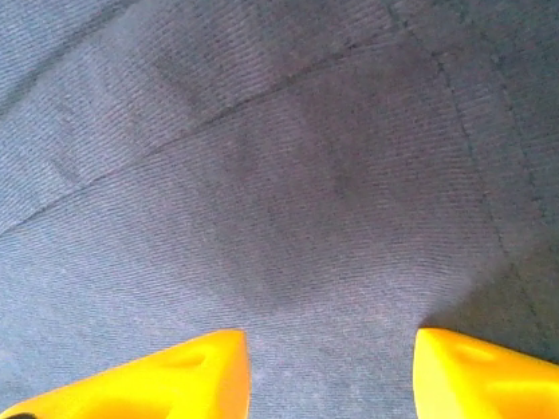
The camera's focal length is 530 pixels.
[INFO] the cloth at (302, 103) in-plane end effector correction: Left 4 mm, then up 45 mm.
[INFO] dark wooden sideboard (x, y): No dark wooden sideboard in this image.
